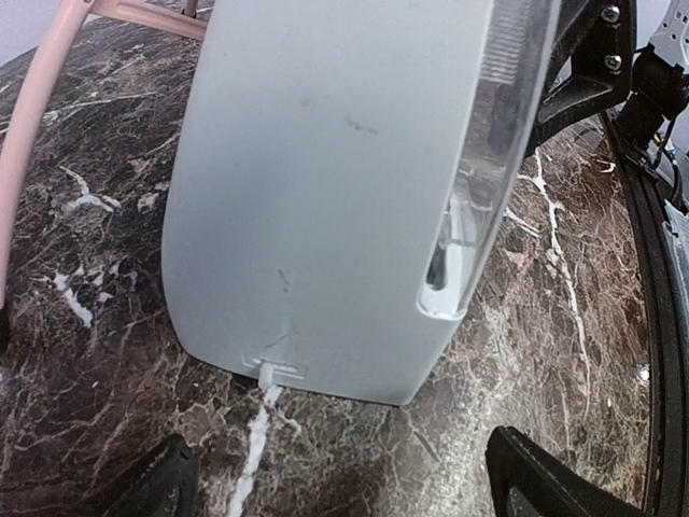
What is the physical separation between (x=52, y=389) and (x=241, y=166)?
132 mm

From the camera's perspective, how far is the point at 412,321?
0.348 ft

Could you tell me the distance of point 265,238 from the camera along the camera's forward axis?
0.311 ft

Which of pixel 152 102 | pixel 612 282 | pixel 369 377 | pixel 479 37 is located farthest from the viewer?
pixel 152 102

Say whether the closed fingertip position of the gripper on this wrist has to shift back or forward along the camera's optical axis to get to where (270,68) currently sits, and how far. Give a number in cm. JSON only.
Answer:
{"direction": "back", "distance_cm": 2.2}

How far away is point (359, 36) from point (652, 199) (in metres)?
0.449

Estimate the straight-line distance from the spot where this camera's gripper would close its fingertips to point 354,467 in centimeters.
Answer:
4.5

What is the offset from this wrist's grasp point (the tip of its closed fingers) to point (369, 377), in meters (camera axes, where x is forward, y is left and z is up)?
(0.036, -0.010, 0.012)

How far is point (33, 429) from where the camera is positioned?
10.7 centimetres

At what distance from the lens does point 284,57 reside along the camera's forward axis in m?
0.069

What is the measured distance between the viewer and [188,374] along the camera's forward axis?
13.9 cm

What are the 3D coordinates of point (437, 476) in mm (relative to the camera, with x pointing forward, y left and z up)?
(130, -42, -89)

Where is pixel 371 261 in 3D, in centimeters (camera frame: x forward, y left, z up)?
(9.5, -0.9, 0.0)

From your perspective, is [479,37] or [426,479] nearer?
[479,37]

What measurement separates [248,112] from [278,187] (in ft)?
0.063

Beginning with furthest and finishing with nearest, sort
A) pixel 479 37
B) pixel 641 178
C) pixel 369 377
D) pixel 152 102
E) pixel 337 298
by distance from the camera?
pixel 641 178 > pixel 152 102 > pixel 369 377 > pixel 337 298 > pixel 479 37

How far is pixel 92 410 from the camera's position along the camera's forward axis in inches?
4.72

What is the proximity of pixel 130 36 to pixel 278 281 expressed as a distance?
1.370 feet

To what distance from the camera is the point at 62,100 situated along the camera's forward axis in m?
0.240

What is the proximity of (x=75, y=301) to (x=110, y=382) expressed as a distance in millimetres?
47

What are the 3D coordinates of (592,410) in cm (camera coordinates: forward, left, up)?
(15.6, -14.0, -8.2)

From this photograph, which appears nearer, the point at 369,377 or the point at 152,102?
the point at 369,377

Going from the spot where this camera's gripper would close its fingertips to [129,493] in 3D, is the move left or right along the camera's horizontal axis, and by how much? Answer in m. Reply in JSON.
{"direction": "left", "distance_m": 0.045}

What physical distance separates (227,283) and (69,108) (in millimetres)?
265

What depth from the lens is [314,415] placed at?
0.139m

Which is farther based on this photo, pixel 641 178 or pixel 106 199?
pixel 641 178

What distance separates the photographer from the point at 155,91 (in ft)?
0.855
